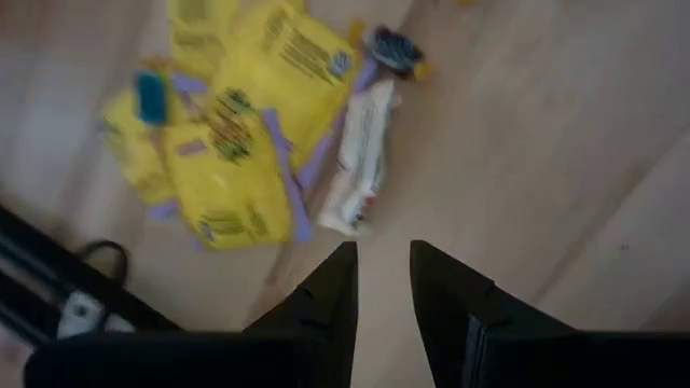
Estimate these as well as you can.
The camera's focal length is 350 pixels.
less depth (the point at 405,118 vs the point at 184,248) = point at 405,118
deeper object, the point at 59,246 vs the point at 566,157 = point at 59,246
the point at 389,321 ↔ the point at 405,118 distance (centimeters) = 11.9
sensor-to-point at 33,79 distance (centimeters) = 23.4
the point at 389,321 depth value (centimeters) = 20.9
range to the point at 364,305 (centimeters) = 21.0
